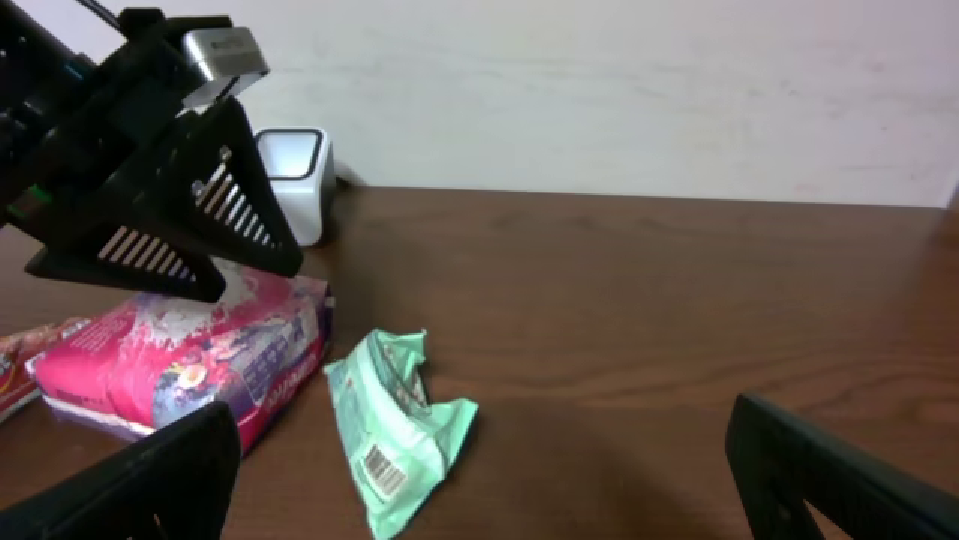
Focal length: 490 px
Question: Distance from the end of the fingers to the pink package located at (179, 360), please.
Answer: About 0.229 meters.

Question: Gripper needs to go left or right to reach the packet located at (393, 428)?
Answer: Left.

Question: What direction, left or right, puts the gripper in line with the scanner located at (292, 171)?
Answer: Left.

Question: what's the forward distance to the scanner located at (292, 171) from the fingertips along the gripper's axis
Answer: About 0.407 meters.

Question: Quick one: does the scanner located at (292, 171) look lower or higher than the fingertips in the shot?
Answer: Higher.

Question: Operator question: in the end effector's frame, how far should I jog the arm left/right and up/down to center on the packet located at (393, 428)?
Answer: 0.042 meters left and 0.104 meters down.

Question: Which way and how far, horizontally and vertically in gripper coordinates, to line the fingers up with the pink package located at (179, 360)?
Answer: 0.160 meters left and 0.082 meters down.

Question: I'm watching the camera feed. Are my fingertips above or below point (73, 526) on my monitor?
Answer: Above.

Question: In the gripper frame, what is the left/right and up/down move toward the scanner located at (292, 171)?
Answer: 0.185 meters left and 0.042 meters down.

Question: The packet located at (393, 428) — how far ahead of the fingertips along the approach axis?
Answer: About 0.117 meters.

